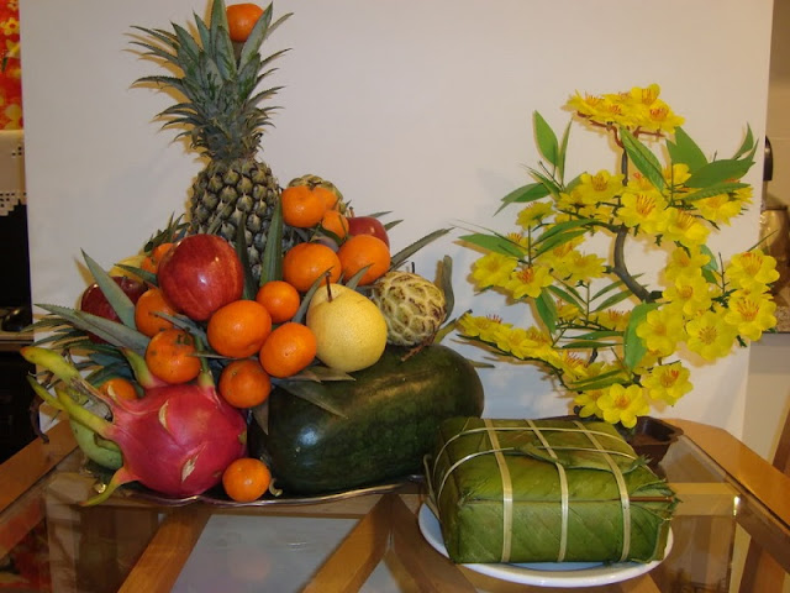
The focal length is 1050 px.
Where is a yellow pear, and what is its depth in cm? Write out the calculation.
Location: (346, 328)
Opposite edges: (322, 287), (368, 366)
Size in the image = sqrt((368 - 322)^2 + (366 - 287)^2) = 91 px
Physical size ≈ 8.6 cm
Depth = focal length * physical size / size in the image = 1050 * 8.6 / 91 = 99.2 cm
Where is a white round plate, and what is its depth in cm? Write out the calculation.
Location: (544, 568)
Opposite edges: (426, 539), (656, 566)
Size in the image = sqrt((656 - 426)^2 + (566 - 539)^2) = 232 px
Physical size ≈ 19.0 cm
Depth = focal length * physical size / size in the image = 1050 * 19.0 / 232 = 86.0 cm
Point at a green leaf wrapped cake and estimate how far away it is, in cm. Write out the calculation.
Location: (544, 494)
Opposite edges: (426, 475), (670, 512)
Size in the image = sqrt((670 - 426)^2 + (512 - 475)^2) = 247 px
Physical size ≈ 20.4 cm
Depth = focal length * physical size / size in the image = 1050 * 20.4 / 247 = 86.7 cm
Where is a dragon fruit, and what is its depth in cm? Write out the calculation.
Location: (153, 428)
Opposite edges: (22, 353), (232, 460)
Size in the image = sqrt((232 - 22)^2 + (460 - 353)^2) = 236 px
Physical size ≈ 21.1 cm
Depth = focal length * physical size / size in the image = 1050 * 21.1 / 236 = 93.9 cm
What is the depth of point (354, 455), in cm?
98.8
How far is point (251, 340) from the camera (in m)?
0.95
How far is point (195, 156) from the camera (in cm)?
131.9
